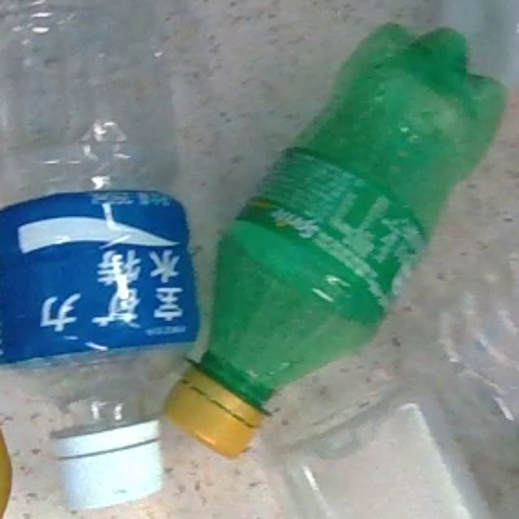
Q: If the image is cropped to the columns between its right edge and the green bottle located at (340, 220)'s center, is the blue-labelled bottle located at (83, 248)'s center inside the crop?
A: no
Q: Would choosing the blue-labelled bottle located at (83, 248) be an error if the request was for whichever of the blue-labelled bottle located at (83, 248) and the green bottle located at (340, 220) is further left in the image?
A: no
